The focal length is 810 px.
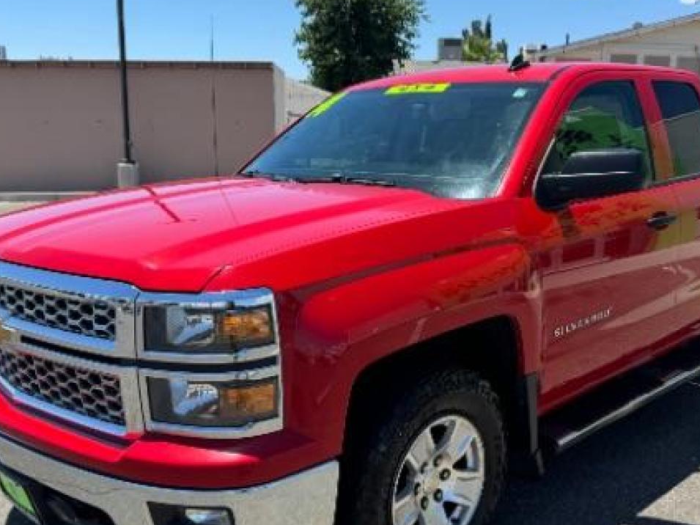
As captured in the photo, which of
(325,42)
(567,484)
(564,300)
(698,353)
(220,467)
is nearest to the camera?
(220,467)

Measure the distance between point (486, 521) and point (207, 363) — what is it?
144cm

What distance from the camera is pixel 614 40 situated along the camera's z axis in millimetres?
27449

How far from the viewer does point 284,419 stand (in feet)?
7.65

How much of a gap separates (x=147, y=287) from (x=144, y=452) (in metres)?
0.48

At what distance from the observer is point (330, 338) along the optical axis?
236cm

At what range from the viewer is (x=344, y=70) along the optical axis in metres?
31.3

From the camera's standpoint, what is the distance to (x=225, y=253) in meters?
2.39

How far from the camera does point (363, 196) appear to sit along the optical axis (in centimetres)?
308

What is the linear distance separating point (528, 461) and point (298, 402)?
136 cm

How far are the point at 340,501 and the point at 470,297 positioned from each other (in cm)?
81

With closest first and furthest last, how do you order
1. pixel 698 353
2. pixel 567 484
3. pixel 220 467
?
pixel 220 467
pixel 567 484
pixel 698 353

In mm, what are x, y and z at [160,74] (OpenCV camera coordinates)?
(-4529, -4493, 19968)

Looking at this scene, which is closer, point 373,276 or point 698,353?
point 373,276

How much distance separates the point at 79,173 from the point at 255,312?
770 inches

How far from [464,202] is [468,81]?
3.61 feet

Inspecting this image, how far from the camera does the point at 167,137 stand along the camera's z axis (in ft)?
66.2

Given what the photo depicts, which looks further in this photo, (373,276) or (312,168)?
(312,168)

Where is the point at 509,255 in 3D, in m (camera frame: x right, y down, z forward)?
(0.59, -0.03, 2.95)

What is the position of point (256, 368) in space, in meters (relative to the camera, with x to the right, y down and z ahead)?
(-0.26, 0.30, 2.27)

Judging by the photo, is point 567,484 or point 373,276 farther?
point 567,484

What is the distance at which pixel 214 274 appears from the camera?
2.27 metres

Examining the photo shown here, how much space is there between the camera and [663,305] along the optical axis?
399cm
